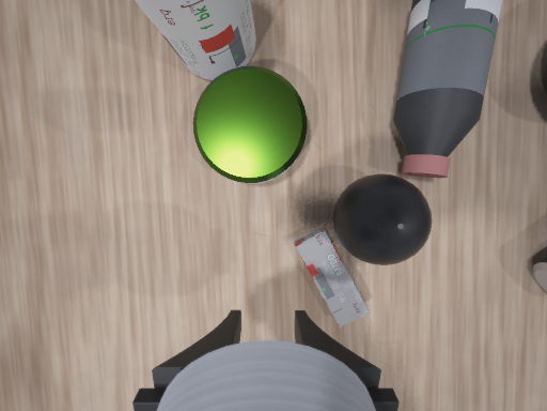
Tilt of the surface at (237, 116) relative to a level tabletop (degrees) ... 0
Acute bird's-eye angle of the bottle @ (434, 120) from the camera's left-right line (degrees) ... 83
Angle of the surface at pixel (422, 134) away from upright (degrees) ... 39
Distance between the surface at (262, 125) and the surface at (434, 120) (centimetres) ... 11.6
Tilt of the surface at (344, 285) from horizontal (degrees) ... 0
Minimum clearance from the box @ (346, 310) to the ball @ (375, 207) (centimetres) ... 0.8
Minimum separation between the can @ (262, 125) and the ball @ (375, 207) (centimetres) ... 4.3
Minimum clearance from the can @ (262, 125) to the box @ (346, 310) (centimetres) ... 5.7
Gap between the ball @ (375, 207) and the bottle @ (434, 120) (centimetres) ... 0.7
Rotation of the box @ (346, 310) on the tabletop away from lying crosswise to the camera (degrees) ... 61
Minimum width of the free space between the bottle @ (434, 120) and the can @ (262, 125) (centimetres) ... 6.7
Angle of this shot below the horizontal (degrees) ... 85
